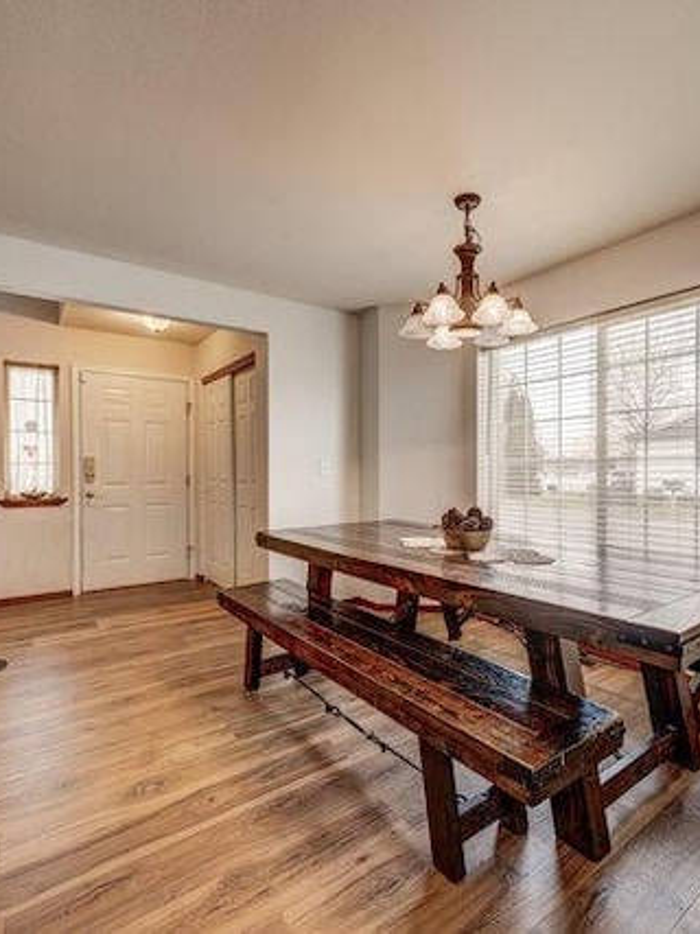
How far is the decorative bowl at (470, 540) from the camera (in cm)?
213.9
